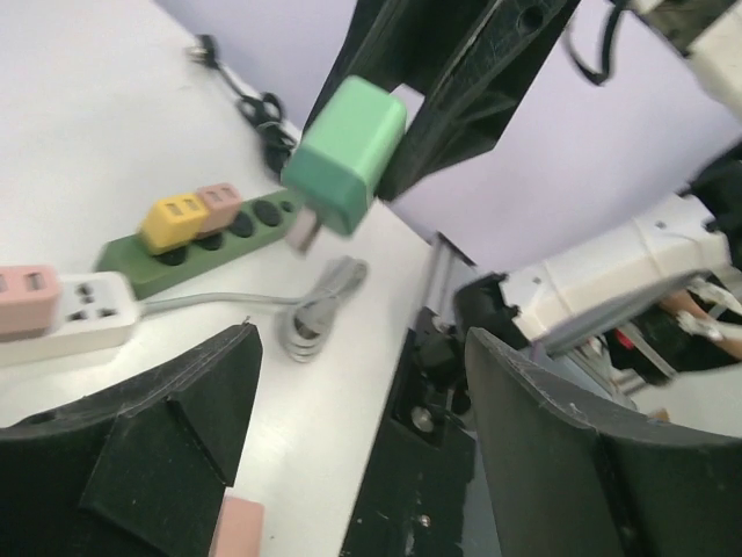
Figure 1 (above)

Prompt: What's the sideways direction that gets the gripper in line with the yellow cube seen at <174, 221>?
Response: Left

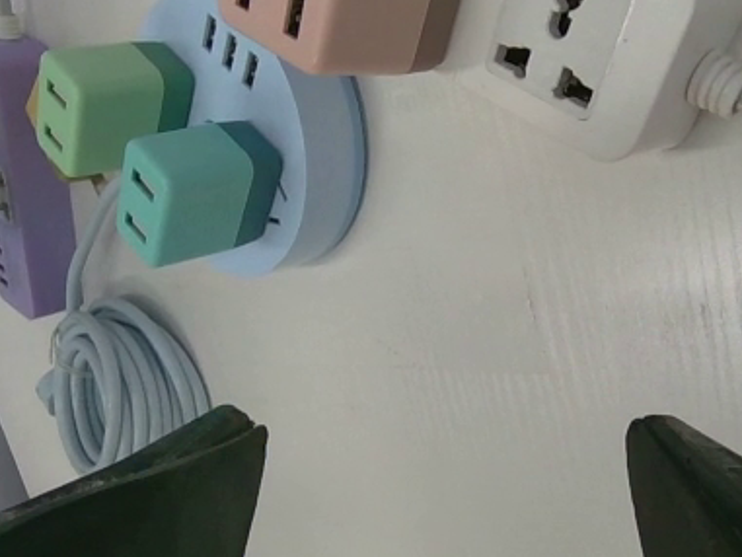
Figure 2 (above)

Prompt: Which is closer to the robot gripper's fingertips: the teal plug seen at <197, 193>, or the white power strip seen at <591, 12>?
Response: The white power strip

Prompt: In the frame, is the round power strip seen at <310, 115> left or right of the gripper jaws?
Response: Left

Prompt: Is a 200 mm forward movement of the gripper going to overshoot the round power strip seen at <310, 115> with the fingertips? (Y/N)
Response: Y

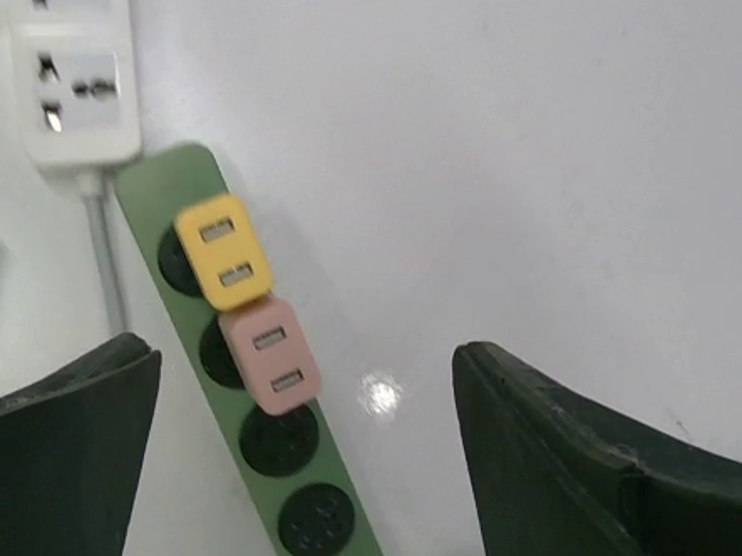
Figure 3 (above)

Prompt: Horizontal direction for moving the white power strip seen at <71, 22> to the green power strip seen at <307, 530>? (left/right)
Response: Right

